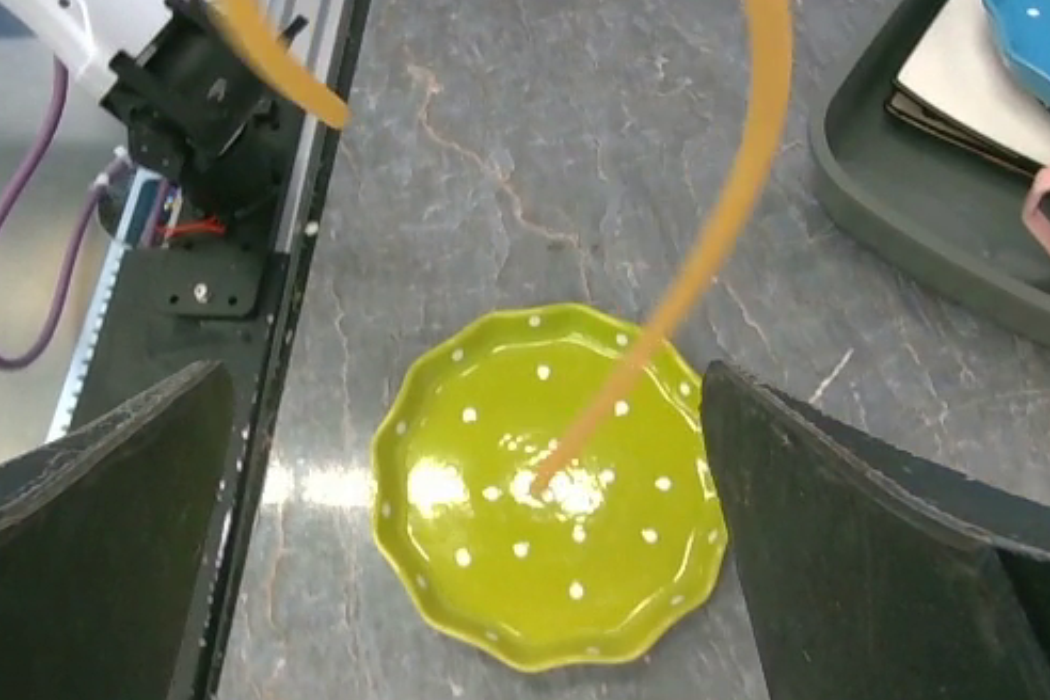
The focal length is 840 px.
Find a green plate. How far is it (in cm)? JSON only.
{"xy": [568, 575], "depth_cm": 42.8}
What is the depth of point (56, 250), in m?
0.58
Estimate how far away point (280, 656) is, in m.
0.43
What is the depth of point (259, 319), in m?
0.53
